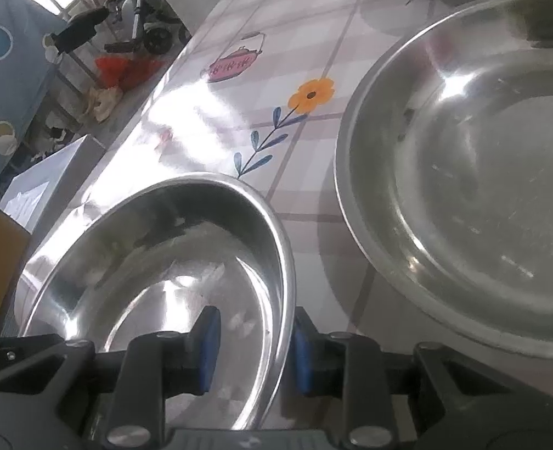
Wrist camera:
1. how far away is the point at (5, 50) from the camera in this shot
[A] 368.1 cm
[B] 174.5 cm
B
2. The point at (150, 126) further away than the point at (531, 414)?
[A] No
[B] Yes
B
3. Is the camera closer to the point at (317, 360) than to the point at (316, 81)?
[A] No
[B] Yes
B
4. does the camera sit more than 40 cm from the point at (264, 216)
[A] No
[B] Yes
A
